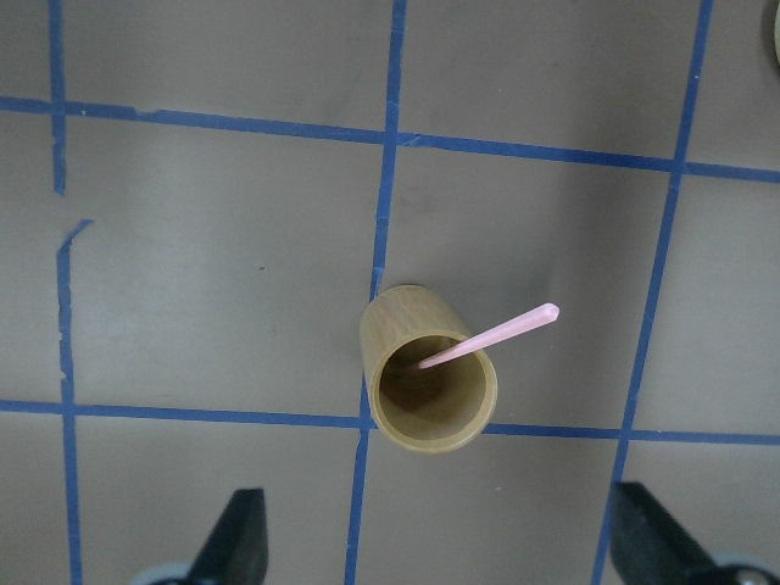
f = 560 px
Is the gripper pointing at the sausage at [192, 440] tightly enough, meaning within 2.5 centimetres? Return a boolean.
no sausage in this image
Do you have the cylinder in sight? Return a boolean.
true
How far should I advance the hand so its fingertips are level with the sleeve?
can't see any sleeve
